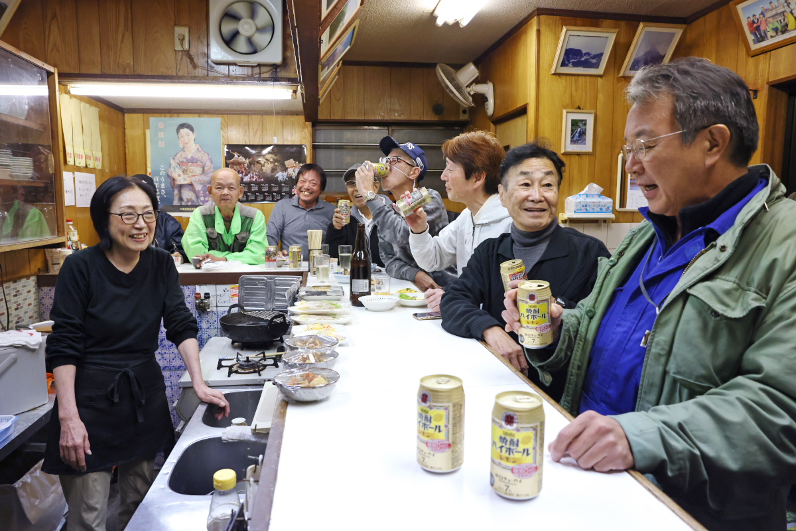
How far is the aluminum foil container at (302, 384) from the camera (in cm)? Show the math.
Endpoints: (273, 382), (339, 377)
Real size ≈ 16.9 cm
Size in the image = sqrt((339 - 273)^2 + (382 - 377)^2) = 66 px
Focal length ≈ 510 px
Depth = focal length * real size / size in the image = 510 * 16.9 / 66 = 130.6 cm
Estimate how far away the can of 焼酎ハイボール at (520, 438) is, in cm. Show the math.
Endpoints: (518, 390), (516, 499)
Real size ≈ 18.1 cm
Size in the image = sqrt((518 - 516)^2 + (499 - 390)^2) = 109 px
Depth = focal length * real size / size in the image = 510 * 18.1 / 109 = 84.7 cm
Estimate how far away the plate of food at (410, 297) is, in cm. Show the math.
Endpoints: (398, 301), (425, 301)
Real size ≈ 14.2 cm
Size in the image = 425 - 398 = 27 px
Depth = focal length * real size / size in the image = 510 * 14.2 / 27 = 268.2 cm
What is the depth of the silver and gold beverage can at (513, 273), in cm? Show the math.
Endpoints: (502, 262), (509, 289)
Real size ≈ 8.4 cm
Size in the image = sqrt((509 - 502)^2 + (289 - 262)^2) = 28 px
Depth = focal length * real size / size in the image = 510 * 8.4 / 28 = 153.0 cm
